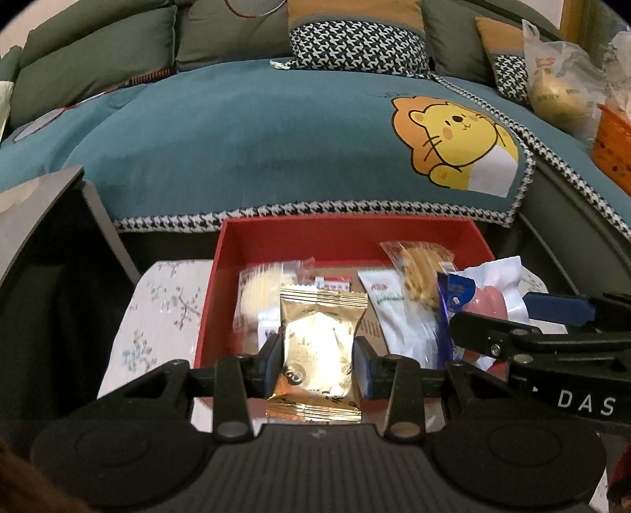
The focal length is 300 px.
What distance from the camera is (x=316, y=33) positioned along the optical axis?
0.52 m

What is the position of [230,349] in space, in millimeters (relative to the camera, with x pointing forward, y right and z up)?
(258, -81, -69)

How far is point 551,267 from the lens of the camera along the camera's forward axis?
41.5 cm

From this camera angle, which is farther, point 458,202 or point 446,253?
point 458,202

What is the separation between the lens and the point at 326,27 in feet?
1.67

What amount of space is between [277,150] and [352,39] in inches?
17.34

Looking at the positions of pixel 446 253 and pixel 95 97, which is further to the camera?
pixel 95 97

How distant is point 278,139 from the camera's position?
1.106 feet

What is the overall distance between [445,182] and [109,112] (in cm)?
71.6

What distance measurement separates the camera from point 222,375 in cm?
8.6

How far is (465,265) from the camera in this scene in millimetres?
323

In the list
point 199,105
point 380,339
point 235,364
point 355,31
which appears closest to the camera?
point 235,364

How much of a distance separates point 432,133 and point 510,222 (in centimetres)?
23.9

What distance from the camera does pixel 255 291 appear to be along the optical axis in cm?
26.4

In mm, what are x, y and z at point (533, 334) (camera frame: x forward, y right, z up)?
(90, 82, -23)

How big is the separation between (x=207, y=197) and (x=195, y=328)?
0.17m

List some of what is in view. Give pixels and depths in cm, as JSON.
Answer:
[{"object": "gold packet", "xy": [320, 347], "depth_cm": 15.1}]

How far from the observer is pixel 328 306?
0.528ft
